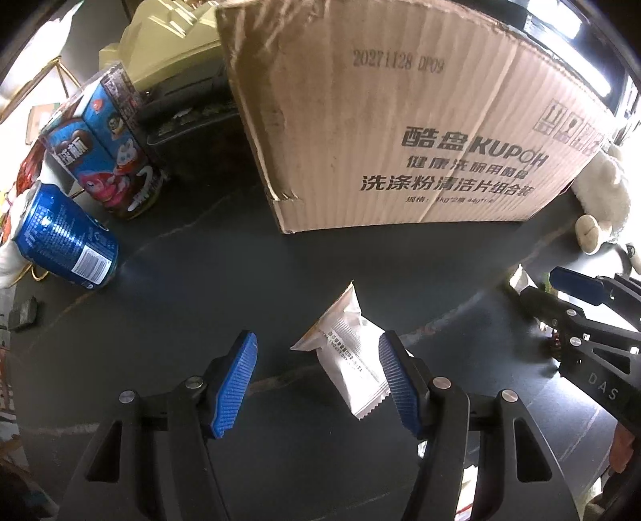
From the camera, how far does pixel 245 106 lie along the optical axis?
7.3 centimetres

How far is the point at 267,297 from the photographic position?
163 millimetres

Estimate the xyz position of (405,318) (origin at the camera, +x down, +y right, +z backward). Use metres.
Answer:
(0.031, 0.059, -0.154)

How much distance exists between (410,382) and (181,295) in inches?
6.47

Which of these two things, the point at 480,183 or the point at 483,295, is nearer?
the point at 480,183

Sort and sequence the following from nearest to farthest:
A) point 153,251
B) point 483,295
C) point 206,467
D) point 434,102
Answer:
point 206,467, point 434,102, point 483,295, point 153,251

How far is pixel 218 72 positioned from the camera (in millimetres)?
139

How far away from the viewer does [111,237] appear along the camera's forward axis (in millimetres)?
173

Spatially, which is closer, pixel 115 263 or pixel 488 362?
pixel 488 362

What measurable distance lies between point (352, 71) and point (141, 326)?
0.213 m

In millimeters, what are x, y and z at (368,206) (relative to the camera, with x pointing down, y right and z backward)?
(-41, 32, -149)

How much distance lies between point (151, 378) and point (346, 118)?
20.7 centimetres

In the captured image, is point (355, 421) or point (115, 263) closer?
point (355, 421)

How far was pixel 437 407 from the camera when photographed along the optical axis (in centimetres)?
6.4

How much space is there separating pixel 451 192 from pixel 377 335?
0.330 ft

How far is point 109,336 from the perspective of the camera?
0.155m

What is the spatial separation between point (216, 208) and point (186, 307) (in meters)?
0.085

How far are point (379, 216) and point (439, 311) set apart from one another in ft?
0.255

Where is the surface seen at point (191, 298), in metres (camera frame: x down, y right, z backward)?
(0.019, -0.093, -0.165)

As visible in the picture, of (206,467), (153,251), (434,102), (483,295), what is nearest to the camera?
(206,467)

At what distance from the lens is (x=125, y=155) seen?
5.54 inches

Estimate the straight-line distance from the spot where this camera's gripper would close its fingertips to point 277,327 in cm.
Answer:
3.6

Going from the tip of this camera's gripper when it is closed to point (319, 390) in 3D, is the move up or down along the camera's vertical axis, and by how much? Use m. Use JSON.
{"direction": "down", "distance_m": 0.039}

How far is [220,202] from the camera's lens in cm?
19.2

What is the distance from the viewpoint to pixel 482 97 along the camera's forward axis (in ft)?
0.211

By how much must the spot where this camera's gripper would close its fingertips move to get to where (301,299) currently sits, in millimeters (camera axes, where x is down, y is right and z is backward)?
(-17, -11, -31)

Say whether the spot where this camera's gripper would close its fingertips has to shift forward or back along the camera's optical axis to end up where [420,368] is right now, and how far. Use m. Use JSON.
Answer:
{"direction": "back", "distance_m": 0.048}
